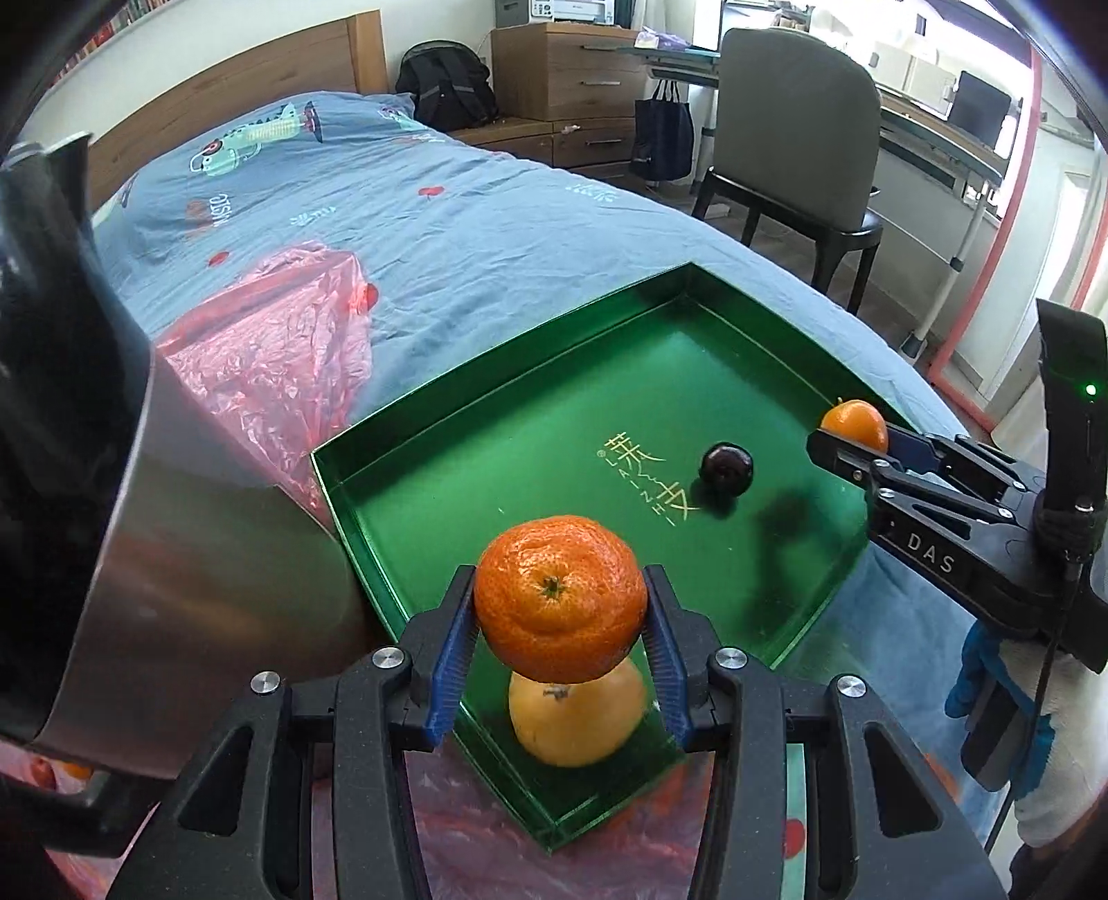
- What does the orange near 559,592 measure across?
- 43 mm
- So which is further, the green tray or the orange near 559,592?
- the green tray
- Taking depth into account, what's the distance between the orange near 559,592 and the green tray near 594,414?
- 170 mm
